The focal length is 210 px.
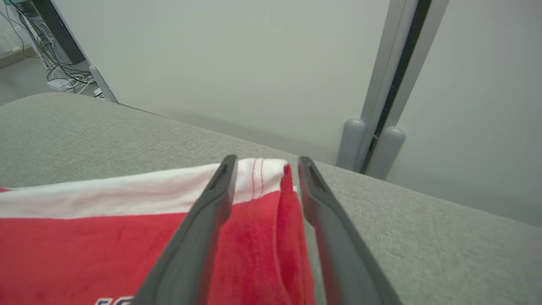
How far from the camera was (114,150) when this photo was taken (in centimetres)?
22.2

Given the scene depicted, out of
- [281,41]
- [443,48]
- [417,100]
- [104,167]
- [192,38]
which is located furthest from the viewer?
[192,38]

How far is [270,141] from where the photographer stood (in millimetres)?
559

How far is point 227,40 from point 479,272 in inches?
19.38

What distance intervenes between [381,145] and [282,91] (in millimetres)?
228

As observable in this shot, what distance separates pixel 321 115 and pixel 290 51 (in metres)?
0.141

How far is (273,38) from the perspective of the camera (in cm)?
38.5

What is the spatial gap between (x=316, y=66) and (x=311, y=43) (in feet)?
0.127

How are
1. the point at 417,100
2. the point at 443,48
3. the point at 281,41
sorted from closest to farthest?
the point at 443,48, the point at 417,100, the point at 281,41

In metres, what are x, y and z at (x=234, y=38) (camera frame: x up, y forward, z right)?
(0.227, 0.428, -0.073)

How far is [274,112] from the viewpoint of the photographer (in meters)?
0.495

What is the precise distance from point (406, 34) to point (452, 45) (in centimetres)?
6.0

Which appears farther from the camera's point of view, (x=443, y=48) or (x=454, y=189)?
(x=454, y=189)

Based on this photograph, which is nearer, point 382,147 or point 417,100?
point 417,100

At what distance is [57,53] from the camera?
1.290m

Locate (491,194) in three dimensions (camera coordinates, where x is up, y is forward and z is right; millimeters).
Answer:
(-83, 359, 401)

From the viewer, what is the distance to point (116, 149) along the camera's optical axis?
0.224 meters

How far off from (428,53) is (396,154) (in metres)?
0.187

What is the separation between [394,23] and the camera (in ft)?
0.941

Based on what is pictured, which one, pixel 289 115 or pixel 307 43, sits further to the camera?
pixel 289 115

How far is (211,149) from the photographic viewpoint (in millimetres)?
225

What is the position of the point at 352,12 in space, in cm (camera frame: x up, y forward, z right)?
(20.0, 30.1, 12.1)

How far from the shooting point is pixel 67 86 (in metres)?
1.272
